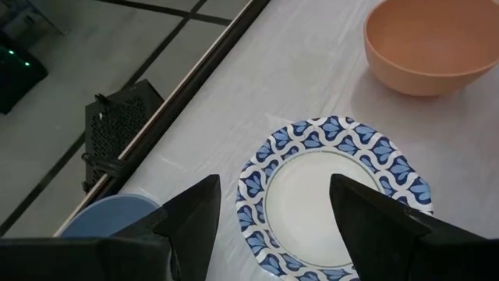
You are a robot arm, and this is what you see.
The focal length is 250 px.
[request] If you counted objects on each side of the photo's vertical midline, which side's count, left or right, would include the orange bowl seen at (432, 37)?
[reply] Right
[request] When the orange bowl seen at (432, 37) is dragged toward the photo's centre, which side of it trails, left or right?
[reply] Right
